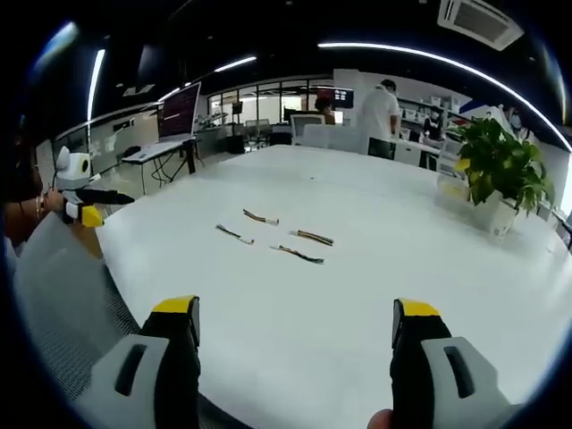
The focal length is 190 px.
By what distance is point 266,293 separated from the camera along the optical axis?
0.231 metres

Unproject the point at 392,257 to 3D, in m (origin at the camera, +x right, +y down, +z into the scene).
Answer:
(0.169, 0.069, 0.283)

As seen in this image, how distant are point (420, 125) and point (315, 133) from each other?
469.3 centimetres

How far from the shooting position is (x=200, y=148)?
4.073 metres

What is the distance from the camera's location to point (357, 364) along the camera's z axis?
0.468 ft

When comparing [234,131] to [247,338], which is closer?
[247,338]

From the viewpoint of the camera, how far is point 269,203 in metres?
0.457

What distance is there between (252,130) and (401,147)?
4.015 m

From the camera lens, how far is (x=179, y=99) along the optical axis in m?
0.623

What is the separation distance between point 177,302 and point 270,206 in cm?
36.3

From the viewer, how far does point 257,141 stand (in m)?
4.818

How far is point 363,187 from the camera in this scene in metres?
0.560

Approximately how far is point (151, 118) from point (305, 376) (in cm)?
644.6

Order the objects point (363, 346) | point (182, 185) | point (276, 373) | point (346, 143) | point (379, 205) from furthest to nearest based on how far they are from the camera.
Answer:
point (346, 143), point (182, 185), point (379, 205), point (363, 346), point (276, 373)

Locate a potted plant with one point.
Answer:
(500,174)

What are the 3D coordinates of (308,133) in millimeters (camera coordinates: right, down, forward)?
(109, -564, 1186)

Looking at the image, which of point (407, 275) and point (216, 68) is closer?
point (407, 275)

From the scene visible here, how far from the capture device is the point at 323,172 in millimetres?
677
